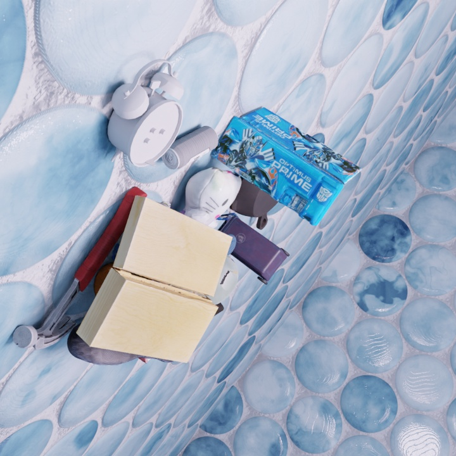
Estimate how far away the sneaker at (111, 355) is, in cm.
112.3
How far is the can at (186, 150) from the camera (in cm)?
98.3
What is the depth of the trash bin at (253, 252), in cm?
140.6
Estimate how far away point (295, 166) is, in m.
1.043
